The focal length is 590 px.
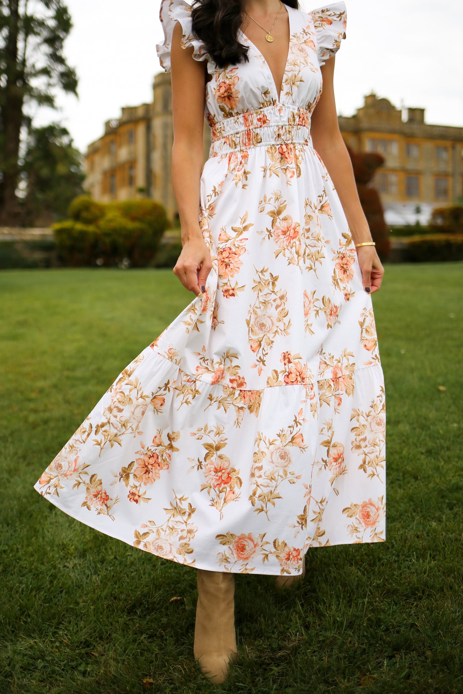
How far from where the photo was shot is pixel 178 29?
1.69 meters

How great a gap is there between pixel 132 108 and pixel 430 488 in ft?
132

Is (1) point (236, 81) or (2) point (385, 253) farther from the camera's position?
(2) point (385, 253)

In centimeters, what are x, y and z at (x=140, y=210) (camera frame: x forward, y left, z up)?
(1727, 265, 396)

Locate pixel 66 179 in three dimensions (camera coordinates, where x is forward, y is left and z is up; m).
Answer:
(26.43, 7.29, 7.40)

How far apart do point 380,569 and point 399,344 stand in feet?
13.5

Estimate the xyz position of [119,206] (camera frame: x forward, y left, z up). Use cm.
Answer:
(1780, 333, 418)

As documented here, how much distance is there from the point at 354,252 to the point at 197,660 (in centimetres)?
126

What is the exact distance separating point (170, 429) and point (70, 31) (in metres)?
27.3

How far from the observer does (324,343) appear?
5.59ft

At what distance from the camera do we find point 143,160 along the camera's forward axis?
3842 cm

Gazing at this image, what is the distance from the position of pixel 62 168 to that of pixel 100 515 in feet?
86.4

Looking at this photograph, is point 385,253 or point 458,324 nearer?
point 458,324

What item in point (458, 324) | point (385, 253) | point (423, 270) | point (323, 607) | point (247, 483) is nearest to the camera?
point (247, 483)

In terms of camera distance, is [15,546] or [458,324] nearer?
[15,546]

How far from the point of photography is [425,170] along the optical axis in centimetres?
4096

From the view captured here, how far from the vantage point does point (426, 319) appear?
713cm

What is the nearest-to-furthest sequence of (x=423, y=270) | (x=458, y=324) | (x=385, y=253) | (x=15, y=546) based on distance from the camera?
1. (x=15, y=546)
2. (x=458, y=324)
3. (x=423, y=270)
4. (x=385, y=253)

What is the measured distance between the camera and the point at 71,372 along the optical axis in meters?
5.27

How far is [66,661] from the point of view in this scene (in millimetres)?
1638

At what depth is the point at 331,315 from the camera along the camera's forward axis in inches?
67.6

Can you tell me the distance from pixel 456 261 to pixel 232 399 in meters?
19.3

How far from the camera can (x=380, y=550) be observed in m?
2.16
